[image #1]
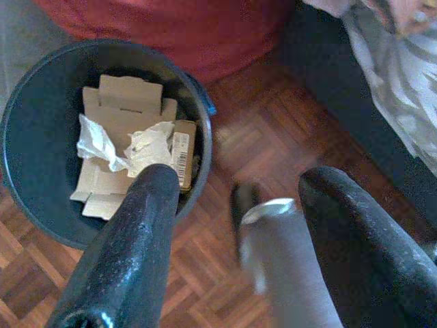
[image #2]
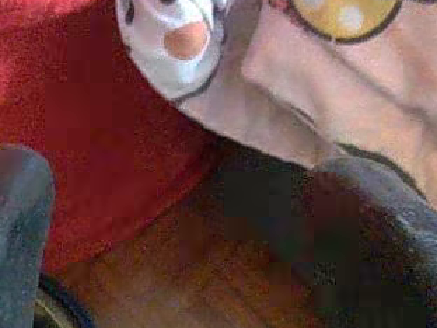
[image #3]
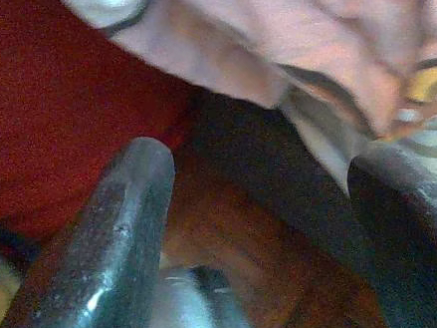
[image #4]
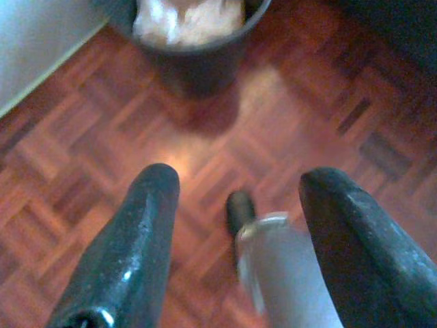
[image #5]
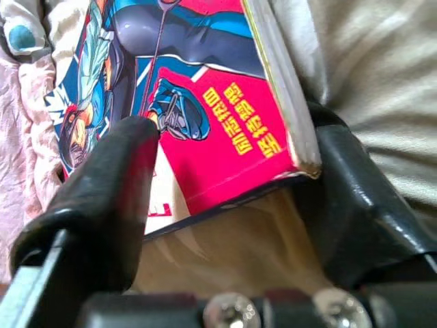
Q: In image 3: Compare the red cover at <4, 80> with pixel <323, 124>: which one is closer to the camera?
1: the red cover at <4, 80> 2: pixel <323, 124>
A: 1
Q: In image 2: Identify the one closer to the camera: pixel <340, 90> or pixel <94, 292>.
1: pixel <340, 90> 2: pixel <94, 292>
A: 1
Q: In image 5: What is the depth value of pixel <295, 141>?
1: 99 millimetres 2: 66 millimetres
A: 2
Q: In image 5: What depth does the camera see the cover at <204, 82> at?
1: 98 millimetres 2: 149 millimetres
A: 1
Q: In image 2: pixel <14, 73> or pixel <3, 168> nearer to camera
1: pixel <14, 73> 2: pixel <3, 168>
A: 2
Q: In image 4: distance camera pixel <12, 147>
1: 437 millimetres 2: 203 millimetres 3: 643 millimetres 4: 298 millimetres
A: 3
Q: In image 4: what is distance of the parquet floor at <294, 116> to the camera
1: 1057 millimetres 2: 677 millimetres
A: 2
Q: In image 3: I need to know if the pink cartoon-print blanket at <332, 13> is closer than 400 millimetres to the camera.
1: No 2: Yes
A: 2
